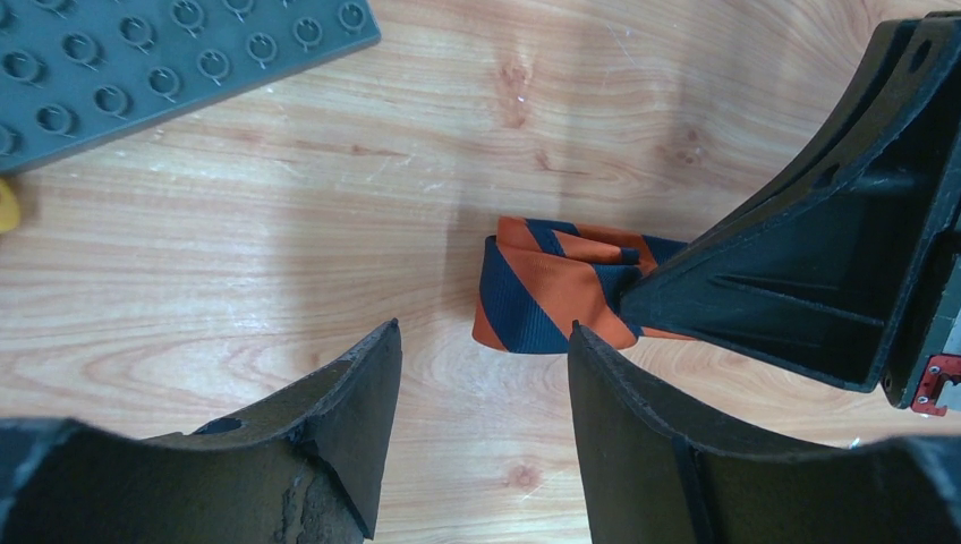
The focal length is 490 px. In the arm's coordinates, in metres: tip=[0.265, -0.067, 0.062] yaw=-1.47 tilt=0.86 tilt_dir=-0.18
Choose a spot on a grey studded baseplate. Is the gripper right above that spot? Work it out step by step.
Grey studded baseplate: at (111, 62)
Where the gripper would land: (442, 308)
Gap right in the picture ~ -0.108 m
Gap up in the picture ~ 0.081 m
Picture right, in the arm's axes = (cos(yaw), sin(yaw)) = (cos(-1.47), sin(-1.47)) = (0.101, -0.995)
Picture up, in the arm's axes = (-sin(yaw), cos(yaw)) = (0.995, 0.101)
Move = gap right * picture right + gap up * picture up = -0.108 * (0.101, -0.995) + 0.081 * (0.995, 0.101) = (0.070, 0.116) m
New position = tip + move = (0.265, -0.067) + (0.070, 0.116) = (0.335, 0.049) m
Distance to move = sqrt(0.070**2 + 0.116**2) = 0.135 m
Lined up (within 0.02 m)? 0.135 >= 0.02, so no
